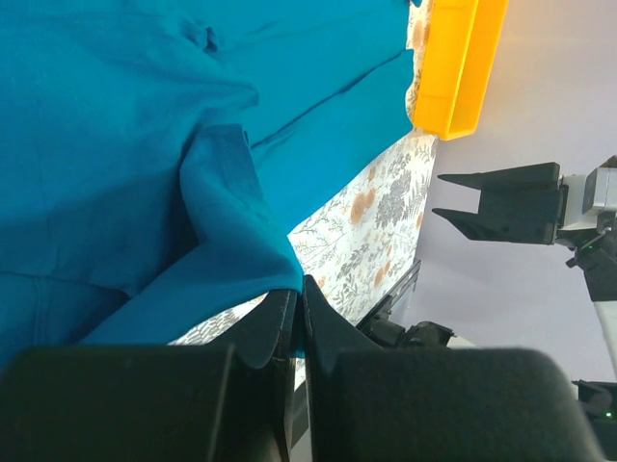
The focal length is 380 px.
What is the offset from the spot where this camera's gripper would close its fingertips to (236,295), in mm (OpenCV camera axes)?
(-25, 7, 5)

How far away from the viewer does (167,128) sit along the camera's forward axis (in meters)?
0.22

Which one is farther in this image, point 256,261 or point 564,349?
point 564,349

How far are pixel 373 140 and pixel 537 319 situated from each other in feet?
2.10

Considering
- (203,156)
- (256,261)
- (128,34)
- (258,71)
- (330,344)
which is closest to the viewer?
(330,344)

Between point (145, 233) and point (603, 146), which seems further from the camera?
point (603, 146)

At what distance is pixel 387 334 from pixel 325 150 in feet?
1.42

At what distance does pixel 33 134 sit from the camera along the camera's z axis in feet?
0.56

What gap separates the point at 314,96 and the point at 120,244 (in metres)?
0.23

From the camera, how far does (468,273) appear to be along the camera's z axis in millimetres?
893

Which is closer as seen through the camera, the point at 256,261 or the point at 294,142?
the point at 256,261

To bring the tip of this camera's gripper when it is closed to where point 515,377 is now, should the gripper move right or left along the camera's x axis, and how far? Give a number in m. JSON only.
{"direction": "right", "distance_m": 0.019}

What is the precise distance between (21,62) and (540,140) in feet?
2.71

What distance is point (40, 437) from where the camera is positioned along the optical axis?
2.8cm

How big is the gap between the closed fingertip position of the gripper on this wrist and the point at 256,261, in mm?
26

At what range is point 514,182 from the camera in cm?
42.3

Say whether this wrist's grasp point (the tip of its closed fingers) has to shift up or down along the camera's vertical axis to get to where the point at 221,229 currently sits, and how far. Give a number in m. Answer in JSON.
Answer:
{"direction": "up", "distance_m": 0.021}

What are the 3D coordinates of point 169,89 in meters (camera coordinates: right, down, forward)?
(-0.077, -0.085, 0.219)

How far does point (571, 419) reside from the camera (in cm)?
2.9

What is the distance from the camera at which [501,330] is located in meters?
0.89

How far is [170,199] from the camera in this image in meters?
0.24

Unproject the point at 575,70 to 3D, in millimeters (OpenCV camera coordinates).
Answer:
(494, -296, 673)

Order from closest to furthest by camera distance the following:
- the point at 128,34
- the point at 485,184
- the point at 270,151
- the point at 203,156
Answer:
the point at 128,34
the point at 203,156
the point at 270,151
the point at 485,184

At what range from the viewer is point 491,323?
90.1 cm

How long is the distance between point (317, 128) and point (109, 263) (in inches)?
9.30

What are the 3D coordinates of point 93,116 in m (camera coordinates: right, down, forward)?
(-0.106, -0.060, 0.191)

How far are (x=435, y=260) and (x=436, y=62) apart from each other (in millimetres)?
497
